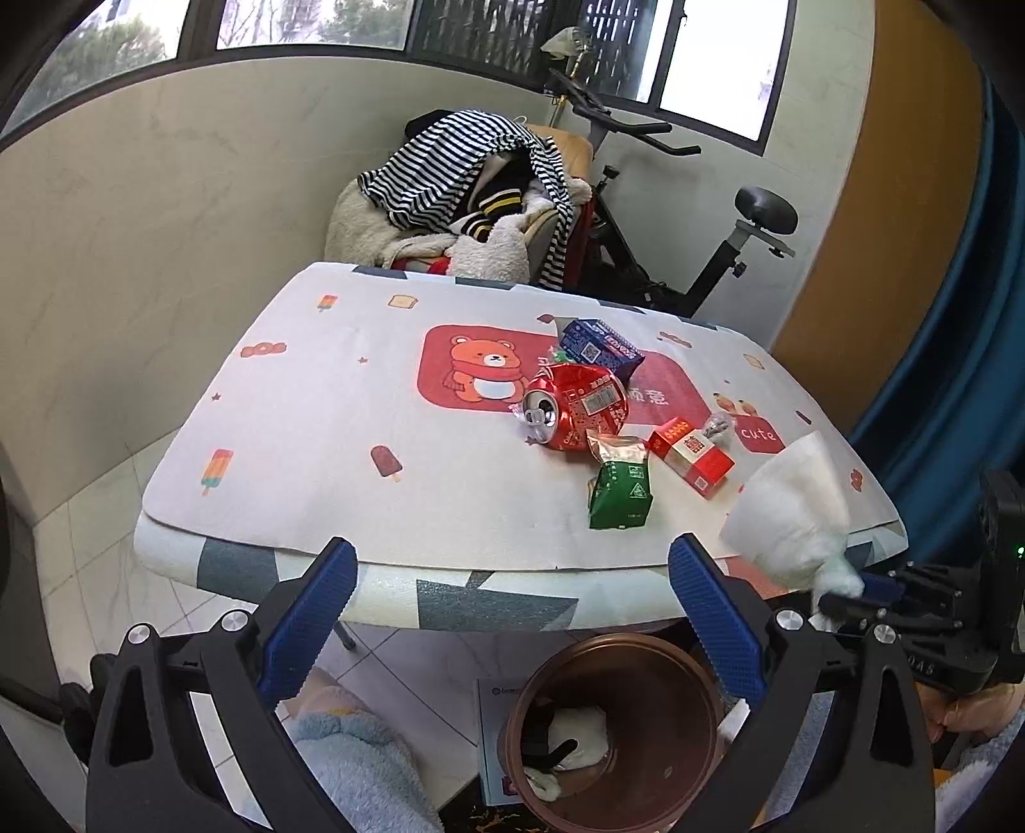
<question>need distance the brown bin @ (660, 704) to the crushed red can @ (571, 400)
I need it in centimeters.</question>
<answer>About 43.4 centimeters</answer>
<question>What's the actual width across the crushed red can @ (571, 400) in centimeters?</question>
<answer>About 10.9 centimeters</answer>
<question>Estimate how far the blue box @ (589, 339) lies from the exercise bike @ (614, 276) in the physical scene. I need it in centimeters.</question>
<answer>About 87.8 centimeters</answer>
<question>Camera distance of the blue box @ (589, 339) in centimeters?</question>
<answer>About 45.1 centimeters</answer>
<question>Which one is more distant from the lens: the crushed red can @ (571, 400) or the exercise bike @ (614, 276)?</question>
<answer>The exercise bike</answer>
